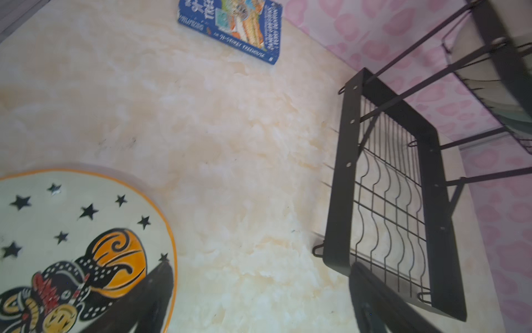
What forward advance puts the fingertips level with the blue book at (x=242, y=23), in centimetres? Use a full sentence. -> The fingertips would draw even with the blue book at (x=242, y=23) after a forward move of 38.2 cm.
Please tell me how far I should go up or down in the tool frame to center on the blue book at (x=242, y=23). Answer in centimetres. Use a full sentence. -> The gripper's vertical error to the blue book at (x=242, y=23), expressed in its own frame, is 15.8 cm up.
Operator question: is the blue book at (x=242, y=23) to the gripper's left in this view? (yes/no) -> Yes
